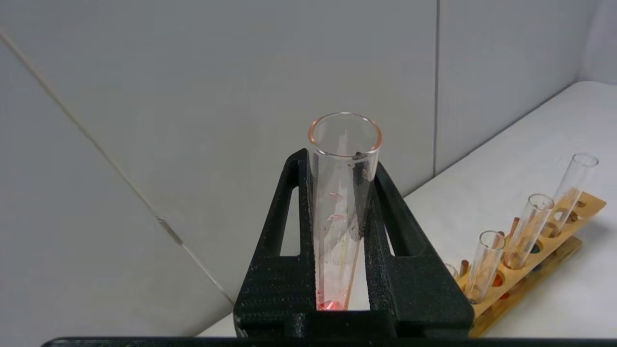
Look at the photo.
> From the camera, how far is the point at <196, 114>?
29.9 centimetres.
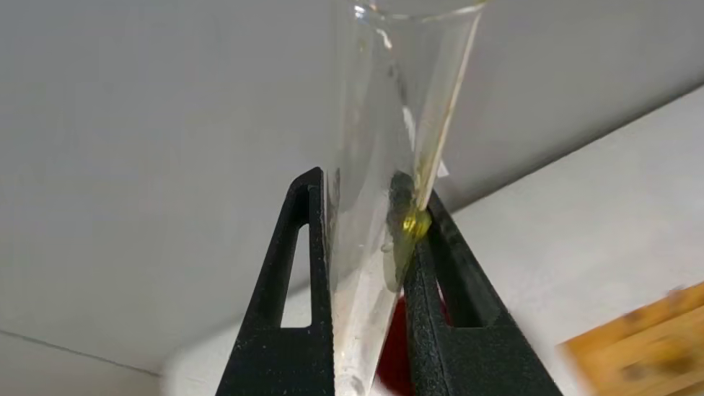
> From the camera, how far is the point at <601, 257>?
40.9 centimetres.
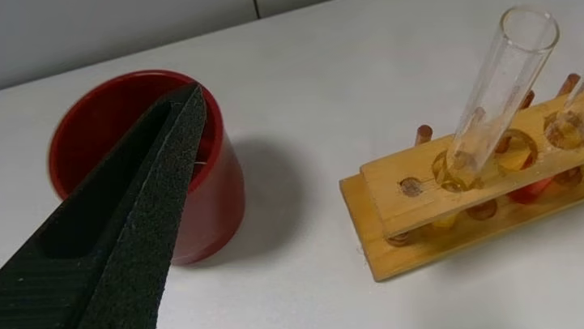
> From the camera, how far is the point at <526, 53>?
15.1 centimetres.
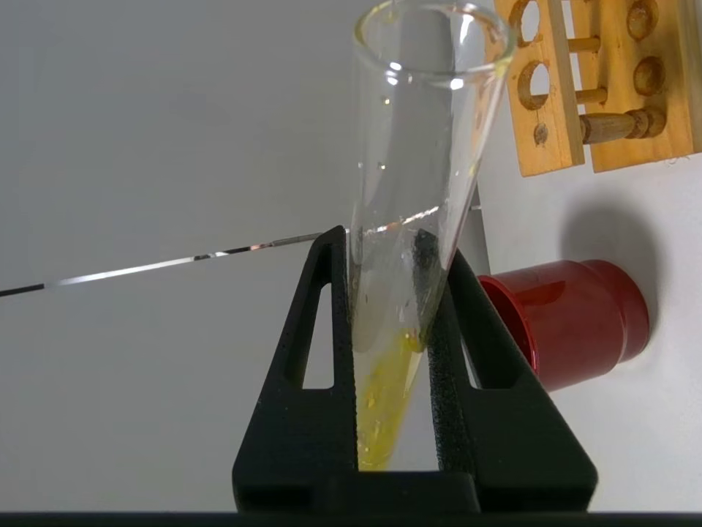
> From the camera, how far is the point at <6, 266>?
34.7 centimetres.
